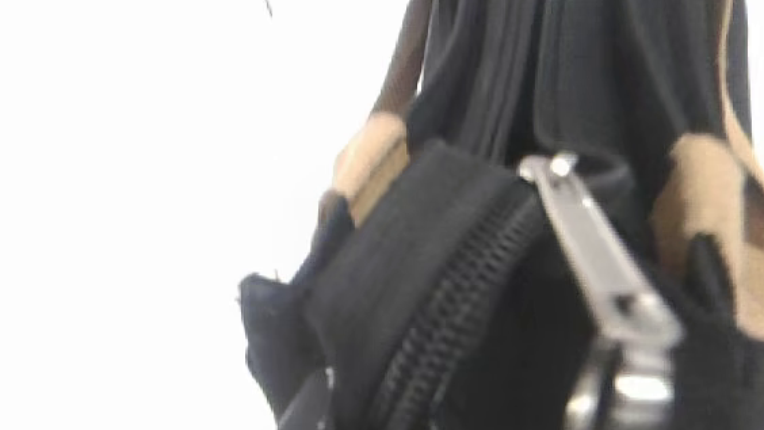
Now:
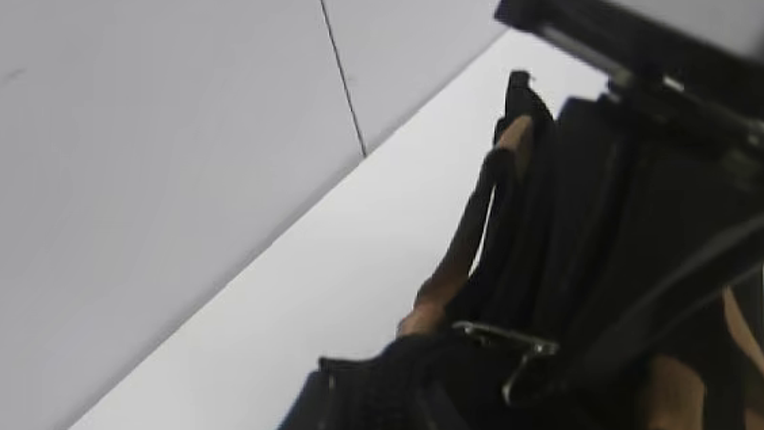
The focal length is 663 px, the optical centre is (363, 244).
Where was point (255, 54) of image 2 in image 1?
out of view
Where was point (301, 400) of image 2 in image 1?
on the gripper
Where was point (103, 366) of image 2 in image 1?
out of view
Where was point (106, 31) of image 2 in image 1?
out of view
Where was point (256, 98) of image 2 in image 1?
out of view
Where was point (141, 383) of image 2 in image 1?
out of view
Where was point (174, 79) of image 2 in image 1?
out of view
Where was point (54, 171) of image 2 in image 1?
out of view
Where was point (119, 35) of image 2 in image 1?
out of view
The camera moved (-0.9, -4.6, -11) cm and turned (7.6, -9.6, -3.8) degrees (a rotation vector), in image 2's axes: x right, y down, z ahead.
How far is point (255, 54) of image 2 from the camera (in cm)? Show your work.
In image 1: out of view, so can't triangulate
Depth by eye ~ 47.1 cm
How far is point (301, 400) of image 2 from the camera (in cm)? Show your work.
In image 1: it moves with the camera, so can't triangulate
Depth by eye ~ 10.5 cm
